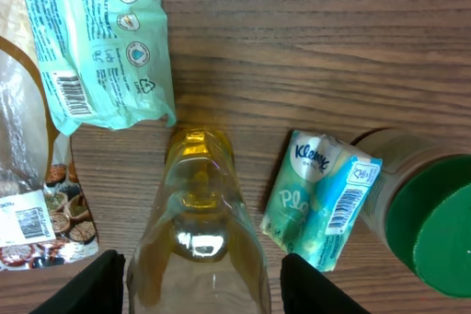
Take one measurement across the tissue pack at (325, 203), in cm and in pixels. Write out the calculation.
Physical span ≈ 5.1 cm
Opposite edges: (276, 181), (356, 218)
Span in pixels = sqrt((356 - 276)^2 + (218 - 181)^2) = 88 px
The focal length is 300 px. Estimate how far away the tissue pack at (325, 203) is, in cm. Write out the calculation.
Distance from the camera = focal length * physical span / span in pixels = 300 * 5.1 / 88 = 17.4 cm
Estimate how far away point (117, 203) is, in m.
0.215
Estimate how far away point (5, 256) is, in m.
0.201
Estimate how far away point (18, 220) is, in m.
0.185
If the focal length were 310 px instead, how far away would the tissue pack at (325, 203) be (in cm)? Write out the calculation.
Distance from the camera = focal length * physical span / span in pixels = 310 * 5.1 / 88 = 18.0 cm
